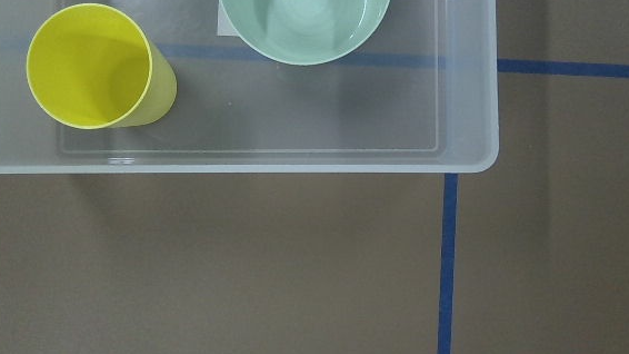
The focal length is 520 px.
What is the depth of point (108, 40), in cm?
35.8
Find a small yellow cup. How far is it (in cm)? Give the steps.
Location: (98, 76)
Edges: (101, 5), (101, 127)
Size in the image = 127 - 5 = 122 px
Physical size ≈ 8.2 cm
Depth = focal length · physical size / size in the image = 520 · 8.2 / 122 = 35.0 cm
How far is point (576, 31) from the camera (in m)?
0.392
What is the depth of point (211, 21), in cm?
39.4
